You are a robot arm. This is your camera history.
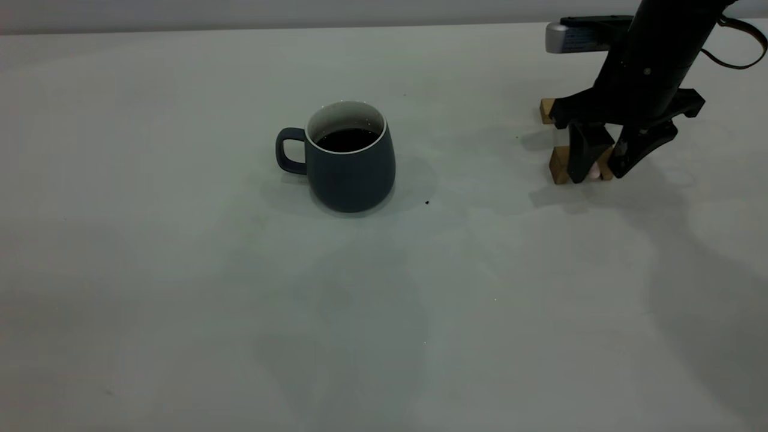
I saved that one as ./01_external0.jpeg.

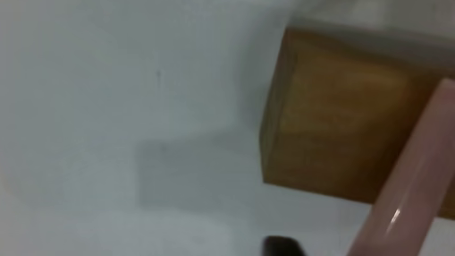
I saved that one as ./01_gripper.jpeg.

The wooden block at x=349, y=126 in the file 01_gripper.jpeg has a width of 3.3 cm.
